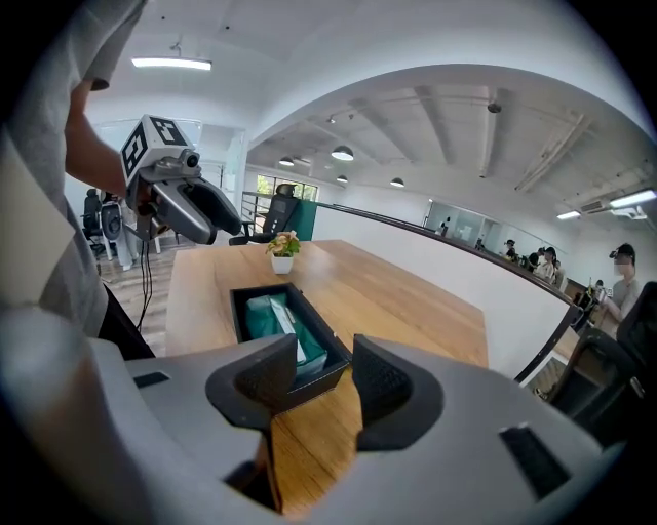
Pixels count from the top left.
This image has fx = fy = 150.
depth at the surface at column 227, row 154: 12.0ft
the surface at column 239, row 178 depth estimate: 10.0ft
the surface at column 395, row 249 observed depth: 3.0ft
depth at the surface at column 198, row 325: 0.8ft
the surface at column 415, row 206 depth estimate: 16.7ft
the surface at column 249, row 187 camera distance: 16.2ft
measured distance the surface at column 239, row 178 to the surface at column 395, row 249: 12.3ft
